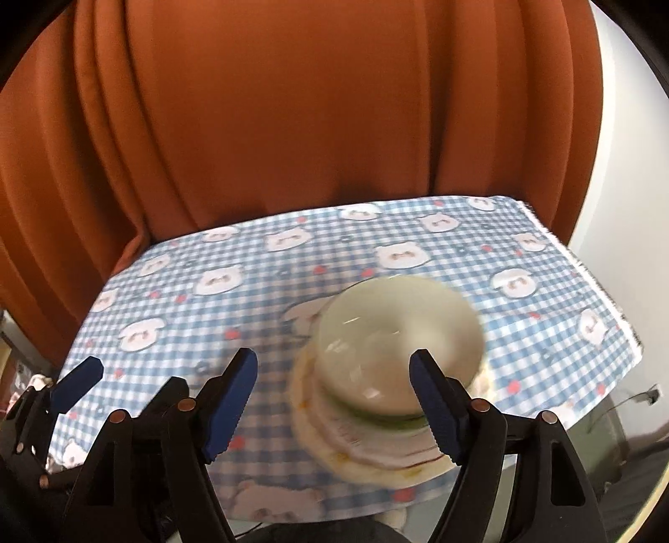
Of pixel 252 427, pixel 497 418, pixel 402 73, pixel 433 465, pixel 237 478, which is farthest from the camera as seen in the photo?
pixel 402 73

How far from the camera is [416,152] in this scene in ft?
1.665

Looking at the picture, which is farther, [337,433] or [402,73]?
[402,73]

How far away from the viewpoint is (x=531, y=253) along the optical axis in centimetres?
42.6

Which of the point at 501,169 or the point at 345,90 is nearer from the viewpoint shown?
the point at 345,90

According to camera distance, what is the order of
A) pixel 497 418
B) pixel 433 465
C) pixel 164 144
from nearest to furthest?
pixel 497 418, pixel 433 465, pixel 164 144

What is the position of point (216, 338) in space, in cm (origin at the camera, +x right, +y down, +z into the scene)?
(-16.7, 7.5, 34.0)

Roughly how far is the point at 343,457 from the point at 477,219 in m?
0.577

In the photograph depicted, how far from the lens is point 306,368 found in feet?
0.825

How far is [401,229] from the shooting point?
514 mm

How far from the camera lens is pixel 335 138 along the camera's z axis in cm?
47.9

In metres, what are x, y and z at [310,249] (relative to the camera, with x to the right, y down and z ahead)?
(-0.042, -0.069, 0.481)

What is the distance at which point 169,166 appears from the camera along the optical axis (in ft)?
1.454

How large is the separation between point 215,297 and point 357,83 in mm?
487

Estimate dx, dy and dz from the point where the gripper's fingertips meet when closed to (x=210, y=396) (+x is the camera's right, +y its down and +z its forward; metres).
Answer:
(-0.043, 0.002, -0.053)

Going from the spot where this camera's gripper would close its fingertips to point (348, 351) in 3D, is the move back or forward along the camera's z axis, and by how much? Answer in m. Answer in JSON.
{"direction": "forward", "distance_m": 0.058}

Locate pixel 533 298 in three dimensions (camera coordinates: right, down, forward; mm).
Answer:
(342, 21, 339)

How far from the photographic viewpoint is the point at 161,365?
0.304m

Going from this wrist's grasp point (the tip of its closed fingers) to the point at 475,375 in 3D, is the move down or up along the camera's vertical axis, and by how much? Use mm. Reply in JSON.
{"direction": "down", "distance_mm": 19}

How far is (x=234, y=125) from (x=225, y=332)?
403mm

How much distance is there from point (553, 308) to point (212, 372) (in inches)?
21.27

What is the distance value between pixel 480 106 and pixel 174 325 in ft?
2.576

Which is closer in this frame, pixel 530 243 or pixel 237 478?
pixel 237 478

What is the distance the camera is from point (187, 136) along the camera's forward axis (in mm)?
409

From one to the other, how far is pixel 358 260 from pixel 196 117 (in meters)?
0.444

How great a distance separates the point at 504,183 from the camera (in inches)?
22.93

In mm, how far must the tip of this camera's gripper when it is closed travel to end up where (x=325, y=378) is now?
44
